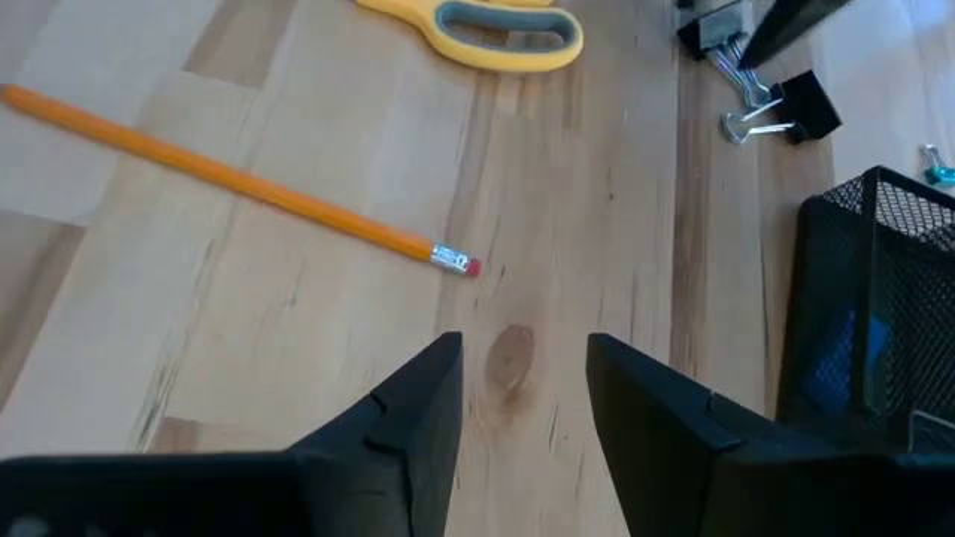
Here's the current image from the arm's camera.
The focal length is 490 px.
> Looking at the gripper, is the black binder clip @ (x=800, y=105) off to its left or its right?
right
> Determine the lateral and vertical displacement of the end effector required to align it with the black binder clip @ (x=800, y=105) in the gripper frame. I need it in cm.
14.7 right, 4.9 up
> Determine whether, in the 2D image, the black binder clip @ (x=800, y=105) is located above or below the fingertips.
above
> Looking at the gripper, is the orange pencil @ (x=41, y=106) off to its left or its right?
left
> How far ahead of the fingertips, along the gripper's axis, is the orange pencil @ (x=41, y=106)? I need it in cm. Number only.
8.5
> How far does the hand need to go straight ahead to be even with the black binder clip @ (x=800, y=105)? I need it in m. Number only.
0.160
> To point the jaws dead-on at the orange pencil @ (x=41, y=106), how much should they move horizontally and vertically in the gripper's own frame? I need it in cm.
17.0 left, 5.0 up
